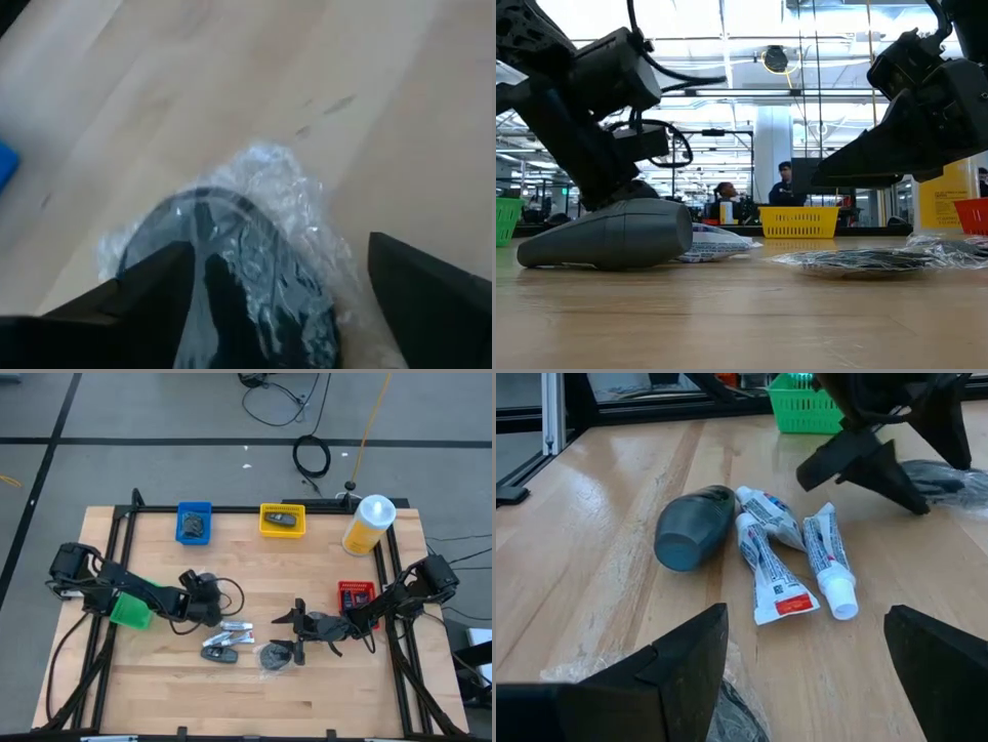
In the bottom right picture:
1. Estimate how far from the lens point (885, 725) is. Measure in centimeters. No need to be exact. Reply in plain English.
Seen from the camera, point (885, 725) lies at a depth of 14 centimetres.
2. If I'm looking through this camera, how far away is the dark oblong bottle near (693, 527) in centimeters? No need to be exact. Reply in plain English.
The dark oblong bottle near (693, 527) has a depth from the camera of 21 centimetres.
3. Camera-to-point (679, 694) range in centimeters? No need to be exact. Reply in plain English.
From where the picture was taken, point (679, 694) is about 7 centimetres away.
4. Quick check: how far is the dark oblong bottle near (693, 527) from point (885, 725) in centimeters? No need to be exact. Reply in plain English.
The distance of the dark oblong bottle near (693, 527) from point (885, 725) is about 15 centimetres.
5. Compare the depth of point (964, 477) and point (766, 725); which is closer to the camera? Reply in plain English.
When point (964, 477) and point (766, 725) are compared by distance to the camera, the closer is point (766, 725).
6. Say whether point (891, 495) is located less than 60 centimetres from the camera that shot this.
Yes
